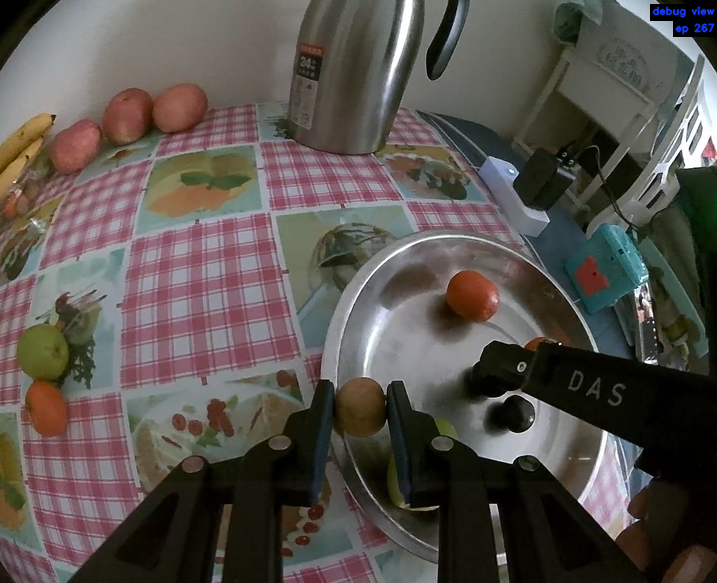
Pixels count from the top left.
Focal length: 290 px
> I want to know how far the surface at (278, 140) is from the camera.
289 millimetres.
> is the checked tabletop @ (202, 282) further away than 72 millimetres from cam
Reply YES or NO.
YES.
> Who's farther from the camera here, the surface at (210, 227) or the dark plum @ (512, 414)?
The surface at (210, 227).
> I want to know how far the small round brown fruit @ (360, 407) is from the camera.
107 millimetres.
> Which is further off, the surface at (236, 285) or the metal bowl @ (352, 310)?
The surface at (236, 285).
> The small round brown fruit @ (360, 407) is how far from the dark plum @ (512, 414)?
119 millimetres.
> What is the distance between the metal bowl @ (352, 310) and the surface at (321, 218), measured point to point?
106 millimetres.
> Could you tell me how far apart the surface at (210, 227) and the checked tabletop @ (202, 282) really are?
52 millimetres.
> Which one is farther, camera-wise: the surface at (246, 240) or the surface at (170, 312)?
The surface at (246, 240).
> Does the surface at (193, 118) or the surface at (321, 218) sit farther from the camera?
The surface at (193, 118).
